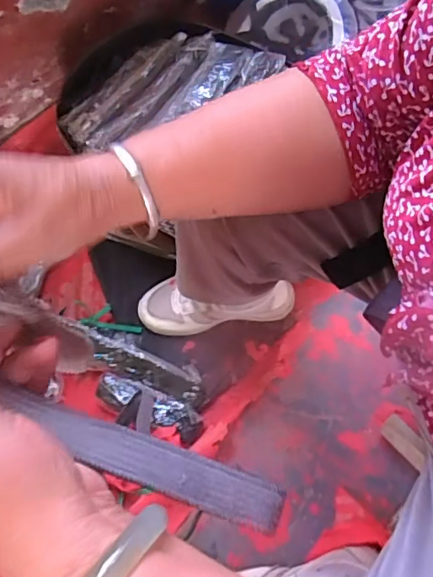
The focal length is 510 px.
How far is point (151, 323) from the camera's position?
84.0 cm

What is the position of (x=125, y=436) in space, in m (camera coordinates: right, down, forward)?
(-0.047, 0.074, 0.289)

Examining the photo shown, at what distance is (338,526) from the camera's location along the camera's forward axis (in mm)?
726

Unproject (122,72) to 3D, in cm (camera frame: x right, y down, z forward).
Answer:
(-16.5, -38.4, 84.5)

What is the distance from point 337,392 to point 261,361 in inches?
4.94

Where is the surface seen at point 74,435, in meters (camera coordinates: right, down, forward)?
(-0.071, 0.071, 0.282)

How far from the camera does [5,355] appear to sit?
297 mm

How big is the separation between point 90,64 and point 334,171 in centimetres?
65.1

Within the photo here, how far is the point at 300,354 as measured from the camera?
0.827m

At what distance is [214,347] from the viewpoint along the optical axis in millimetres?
842

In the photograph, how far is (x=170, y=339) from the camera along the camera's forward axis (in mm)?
843

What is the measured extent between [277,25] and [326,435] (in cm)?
73.9

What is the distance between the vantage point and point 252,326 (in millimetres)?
850

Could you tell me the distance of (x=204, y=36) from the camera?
31.81 inches

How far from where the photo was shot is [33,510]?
242 mm

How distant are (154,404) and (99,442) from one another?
509 millimetres
